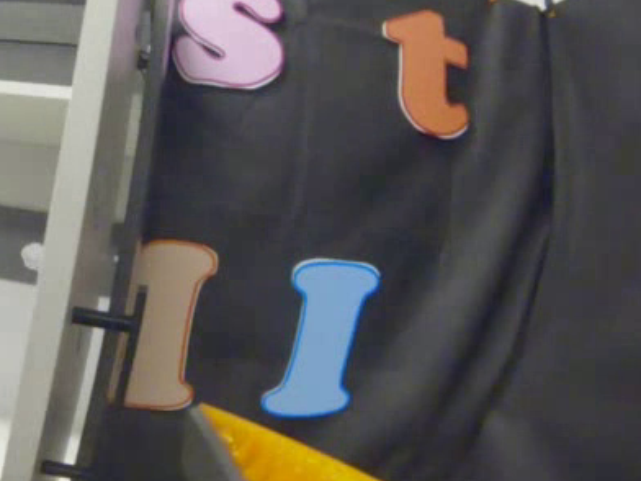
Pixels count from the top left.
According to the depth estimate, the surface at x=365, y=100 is 89.9 centimetres from the camera.
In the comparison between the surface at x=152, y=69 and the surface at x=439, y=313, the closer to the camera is the surface at x=152, y=69.
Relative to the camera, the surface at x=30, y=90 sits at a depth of 42.6 centimetres.
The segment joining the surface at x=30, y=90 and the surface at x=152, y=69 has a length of 12.4 centimetres.
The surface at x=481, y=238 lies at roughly 98.5 centimetres from the camera.
